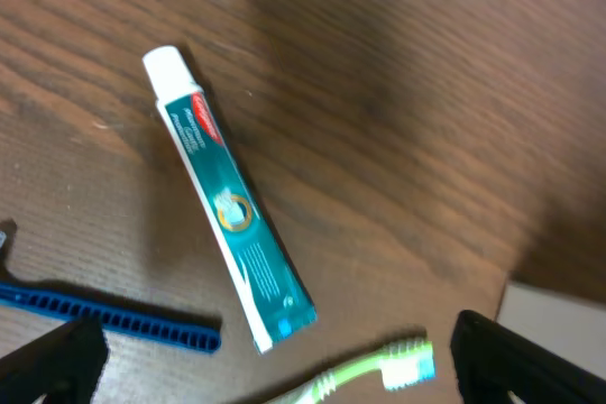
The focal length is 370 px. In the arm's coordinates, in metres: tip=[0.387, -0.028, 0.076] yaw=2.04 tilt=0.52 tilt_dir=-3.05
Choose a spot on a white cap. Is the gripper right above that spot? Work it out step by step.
White cap: at (168, 72)
Where the gripper would land: (233, 279)
Error right in the image: about -0.030 m
Error up in the image: about 0.091 m
Image right, in the arm's axes = (cos(yaw), sin(yaw)) = (cos(2.04), sin(2.04)) = (-0.452, 0.892)
Image up, in the arm's axes = (-sin(yaw), cos(yaw)) = (-0.892, -0.452)
Move = error right * image right + error up * image up = -0.030 * (-0.452, 0.892) + 0.091 * (-0.892, -0.452) = (-0.068, -0.068) m
Goal = tip + move = (0.387, -0.028) + (-0.068, -0.068) = (0.319, -0.096) m
Length of the move = sqrt((-0.068)^2 + (-0.068)^2) = 0.096 m
Lined up (within 0.02 m)? 0.096 >= 0.02, so no
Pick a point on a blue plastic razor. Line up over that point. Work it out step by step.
Blue plastic razor: at (51, 303)
Where the gripper would land: (233, 279)
Error right in the image: about -0.079 m
Error up in the image: about -0.010 m
Image right, in the arm's axes = (cos(yaw), sin(yaw)) = (cos(2.04), sin(2.04)) = (-0.452, 0.892)
Image up, in the arm's axes = (-sin(yaw), cos(yaw)) = (-0.892, -0.452)
Move = error right * image right + error up * image up = -0.079 * (-0.452, 0.892) + (-0.010) * (-0.892, -0.452) = (0.045, -0.066) m
Goal = tip + move = (0.387, -0.028) + (0.045, -0.066) = (0.432, -0.094) m
Length of the move = sqrt(0.045^2 + (-0.066)^2) = 0.080 m
Already lined up (within 0.02 m)? 0.080 >= 0.02, so no
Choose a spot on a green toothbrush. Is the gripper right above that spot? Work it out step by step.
Green toothbrush: at (403, 359)
Where the gripper would land: (233, 279)
Error right in the image: about 0.089 m
Error up in the image: about -0.044 m
Image right, in the arm's axes = (cos(yaw), sin(yaw)) = (cos(2.04), sin(2.04)) = (-0.452, 0.892)
Image up, in the arm's axes = (-sin(yaw), cos(yaw)) = (-0.892, -0.452)
Move = error right * image right + error up * image up = 0.089 * (-0.452, 0.892) + (-0.044) * (-0.892, -0.452) = (-0.001, 0.099) m
Goal = tip + move = (0.387, -0.028) + (-0.001, 0.099) = (0.386, 0.071) m
Length of the move = sqrt((-0.001)^2 + 0.099^2) = 0.099 m
Lined up (within 0.02 m)? 0.099 >= 0.02, so no
